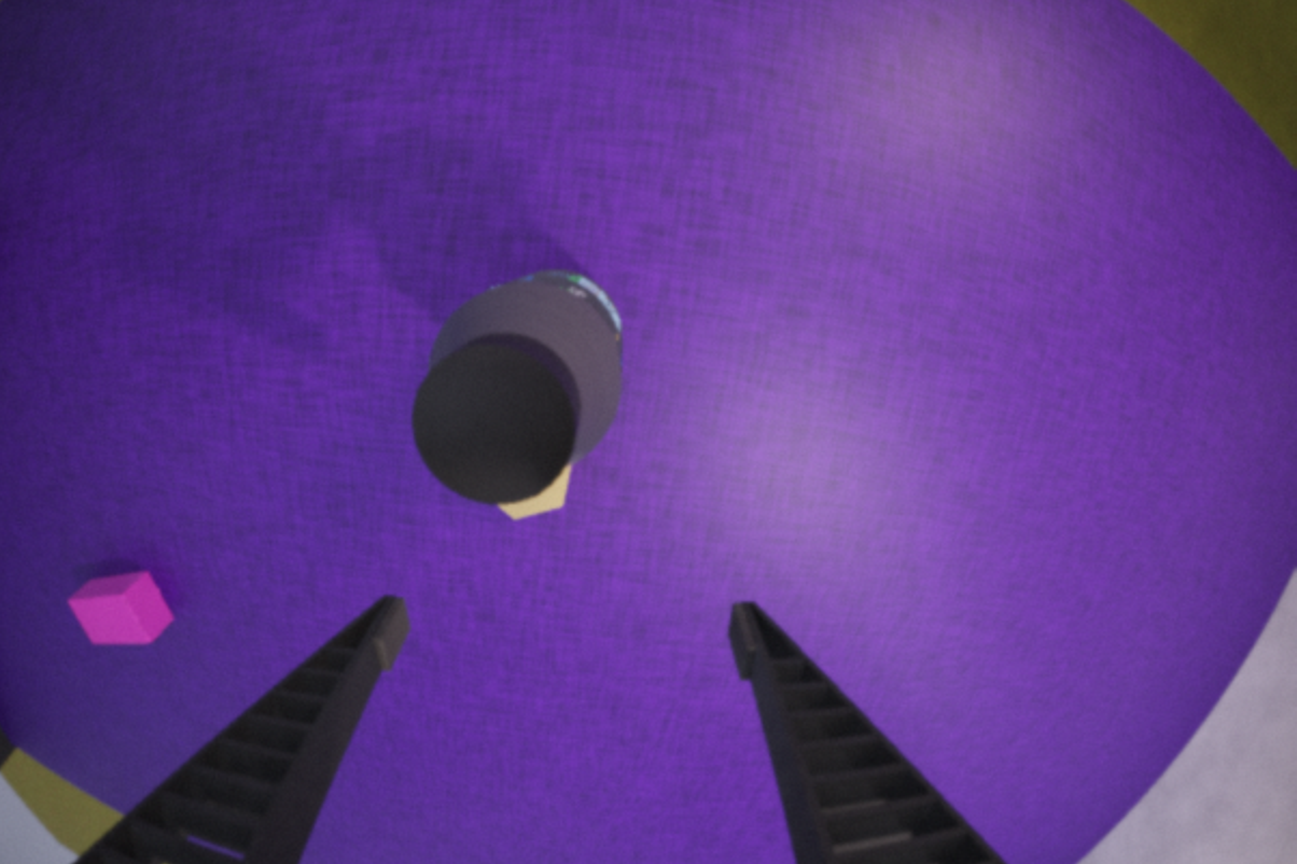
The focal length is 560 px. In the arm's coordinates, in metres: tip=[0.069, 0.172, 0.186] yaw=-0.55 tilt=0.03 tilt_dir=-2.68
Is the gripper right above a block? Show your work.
Block: pixel (121, 608)
Going straight down, the gripper lands at: (589, 455)
Offset right in the image ≈ -0.264 m
Offset up in the image ≈ -0.080 m
Image right, in the arm's axes = (cos(yaw), sin(yaw)) = (cos(-0.55), sin(-0.55)) = (0.853, -0.523)
Image up, in the arm's axes = (-sin(yaw), cos(yaw)) = (0.523, 0.853)
Move = offset right * image right + offset up * image up = -0.264 * (0.853, -0.523) + (-0.080) * (0.523, 0.853) = (-0.267, 0.070) m
Target = tip + move = (0.069, 0.172) + (-0.267, 0.070) = (-0.198, 0.242) m
Length of the move = sqrt((-0.267)^2 + 0.070^2) = 0.276 m
Lined up (within 0.02 m)? 0.276 >= 0.02, so no
